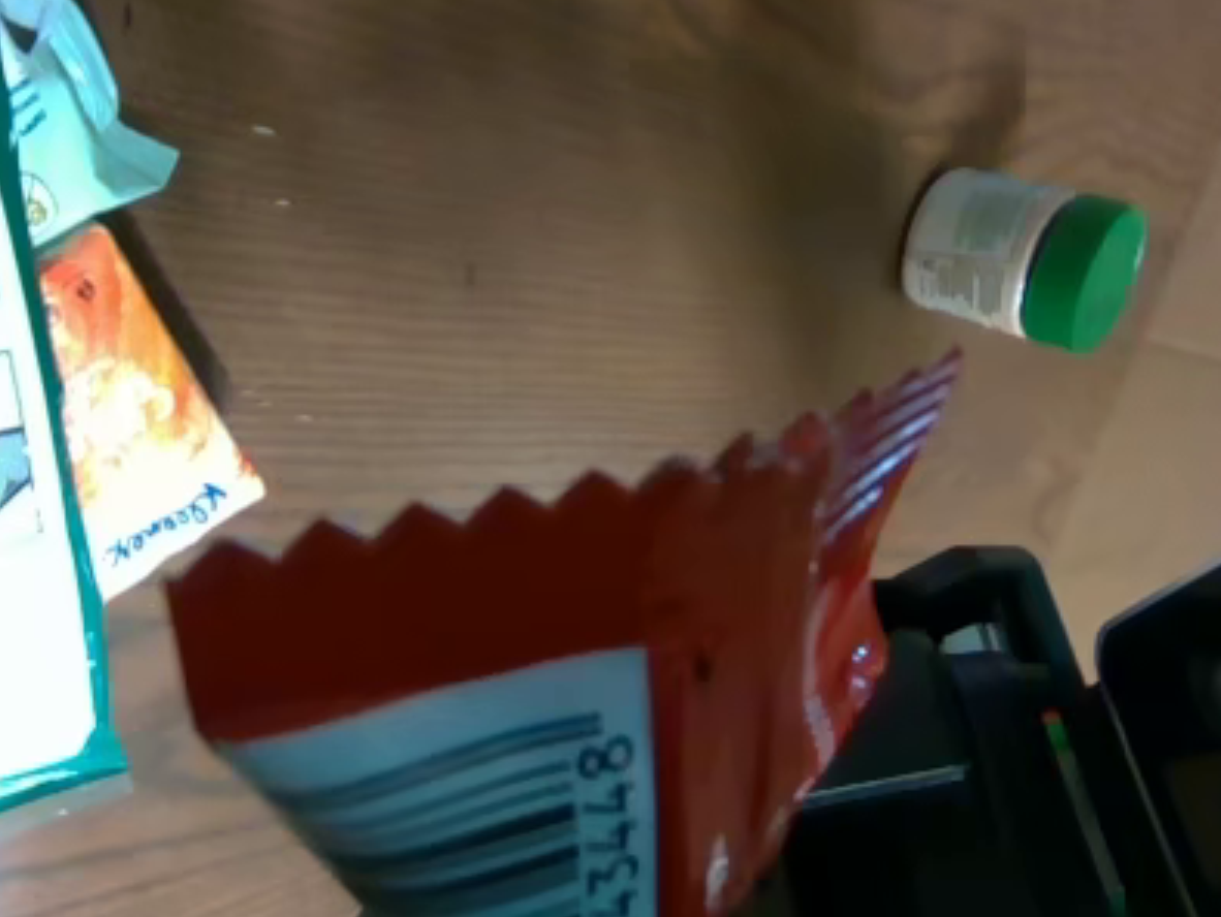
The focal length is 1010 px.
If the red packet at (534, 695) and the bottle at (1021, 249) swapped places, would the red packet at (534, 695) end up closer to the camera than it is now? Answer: no
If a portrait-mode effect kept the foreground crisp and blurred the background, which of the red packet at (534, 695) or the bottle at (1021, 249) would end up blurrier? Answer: the bottle
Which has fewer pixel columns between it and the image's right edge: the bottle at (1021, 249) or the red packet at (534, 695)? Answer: the bottle
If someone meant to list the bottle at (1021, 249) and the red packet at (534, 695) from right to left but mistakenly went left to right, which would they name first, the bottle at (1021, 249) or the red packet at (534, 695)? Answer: the red packet
